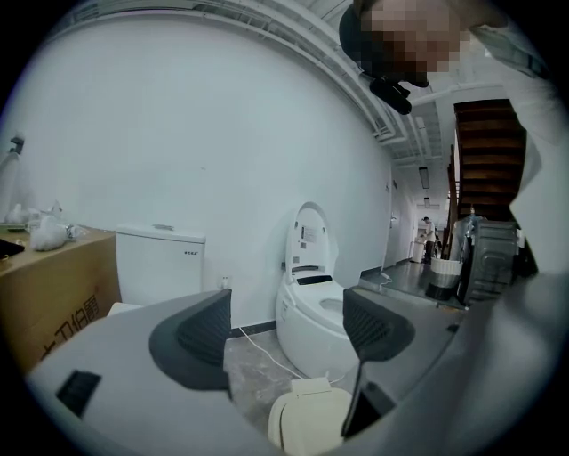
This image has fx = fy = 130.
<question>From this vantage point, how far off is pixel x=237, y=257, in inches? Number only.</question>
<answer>28.8</answer>
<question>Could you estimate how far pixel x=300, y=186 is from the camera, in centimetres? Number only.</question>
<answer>95.0</answer>
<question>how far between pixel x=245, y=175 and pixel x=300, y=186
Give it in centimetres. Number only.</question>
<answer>39.8</answer>
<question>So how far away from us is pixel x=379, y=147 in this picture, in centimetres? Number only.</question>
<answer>187.3</answer>
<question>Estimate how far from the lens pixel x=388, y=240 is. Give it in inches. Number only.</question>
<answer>86.9</answer>
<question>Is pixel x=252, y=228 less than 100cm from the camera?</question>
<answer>yes</answer>
